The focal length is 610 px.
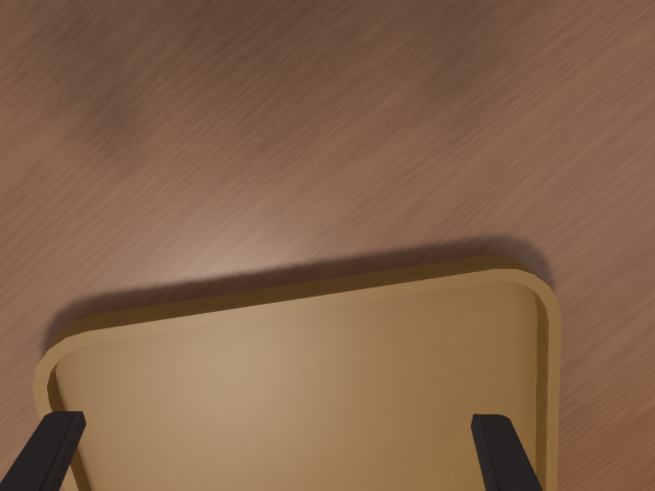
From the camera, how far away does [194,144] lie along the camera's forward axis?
0.19m

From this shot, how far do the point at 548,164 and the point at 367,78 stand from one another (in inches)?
2.63

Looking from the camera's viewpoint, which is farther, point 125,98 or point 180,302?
point 180,302

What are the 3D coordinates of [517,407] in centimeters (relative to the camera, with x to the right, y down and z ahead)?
(7.2, 6.1, 23.0)

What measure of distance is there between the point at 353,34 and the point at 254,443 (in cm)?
14.6

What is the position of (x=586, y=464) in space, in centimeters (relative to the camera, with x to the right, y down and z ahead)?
(10.5, 8.9, 24.7)

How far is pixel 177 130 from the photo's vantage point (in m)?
0.18

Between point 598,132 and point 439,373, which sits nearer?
point 598,132

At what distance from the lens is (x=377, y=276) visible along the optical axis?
0.20m

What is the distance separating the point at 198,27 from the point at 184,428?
0.14 m

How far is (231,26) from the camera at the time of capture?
0.17m

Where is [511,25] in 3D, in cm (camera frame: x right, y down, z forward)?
(5.5, -6.7, 18.4)

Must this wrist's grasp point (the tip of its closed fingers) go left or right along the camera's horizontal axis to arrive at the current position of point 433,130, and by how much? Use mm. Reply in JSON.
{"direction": "right", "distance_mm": 44}

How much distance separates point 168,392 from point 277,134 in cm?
9.7

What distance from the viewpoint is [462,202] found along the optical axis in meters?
0.20

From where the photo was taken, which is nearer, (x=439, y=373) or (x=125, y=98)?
(x=125, y=98)

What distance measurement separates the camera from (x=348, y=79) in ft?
0.60

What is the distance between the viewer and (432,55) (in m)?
0.18

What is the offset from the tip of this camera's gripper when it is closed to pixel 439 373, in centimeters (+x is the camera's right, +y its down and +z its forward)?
(5.1, 0.9, 8.7)

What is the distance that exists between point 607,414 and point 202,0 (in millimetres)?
210

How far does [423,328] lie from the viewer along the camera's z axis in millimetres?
214

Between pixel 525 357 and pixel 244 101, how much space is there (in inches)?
5.30

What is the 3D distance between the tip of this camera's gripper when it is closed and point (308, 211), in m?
0.08

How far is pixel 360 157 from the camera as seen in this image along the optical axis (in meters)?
0.19
